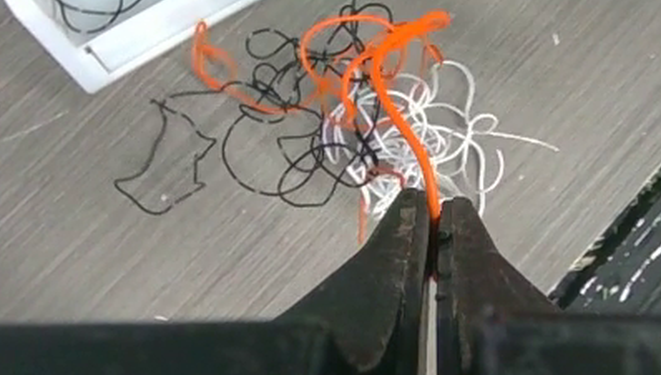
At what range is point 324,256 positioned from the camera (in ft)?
1.465

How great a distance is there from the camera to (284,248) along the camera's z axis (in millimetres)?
444

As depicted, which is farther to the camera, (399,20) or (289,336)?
(399,20)

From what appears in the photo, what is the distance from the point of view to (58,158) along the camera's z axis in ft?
1.399

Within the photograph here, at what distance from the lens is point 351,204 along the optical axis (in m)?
0.445

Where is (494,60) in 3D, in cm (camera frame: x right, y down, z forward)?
(10.5, -8.1, 44.7)

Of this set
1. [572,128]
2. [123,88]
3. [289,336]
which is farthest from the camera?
[572,128]

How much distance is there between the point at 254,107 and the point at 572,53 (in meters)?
0.207

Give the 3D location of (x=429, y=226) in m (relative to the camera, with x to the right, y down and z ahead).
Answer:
(0.017, 0.006, 0.122)

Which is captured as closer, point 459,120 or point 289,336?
point 289,336

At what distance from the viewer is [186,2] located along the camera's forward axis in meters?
0.383

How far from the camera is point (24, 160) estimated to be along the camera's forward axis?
1.393 feet

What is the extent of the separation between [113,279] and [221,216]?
0.223 ft

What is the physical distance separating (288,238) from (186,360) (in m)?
0.409

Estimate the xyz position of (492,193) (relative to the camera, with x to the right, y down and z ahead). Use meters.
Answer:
(0.104, 0.004, 0.454)

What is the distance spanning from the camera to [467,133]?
44.8 centimetres

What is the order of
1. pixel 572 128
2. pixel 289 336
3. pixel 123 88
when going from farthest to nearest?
pixel 572 128 → pixel 123 88 → pixel 289 336

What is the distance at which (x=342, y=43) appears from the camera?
17.18 inches

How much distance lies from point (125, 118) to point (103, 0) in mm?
67

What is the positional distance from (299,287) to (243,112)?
111 mm

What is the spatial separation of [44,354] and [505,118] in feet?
1.429

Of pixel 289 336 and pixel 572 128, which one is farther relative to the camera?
pixel 572 128

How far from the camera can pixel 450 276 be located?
0.097m
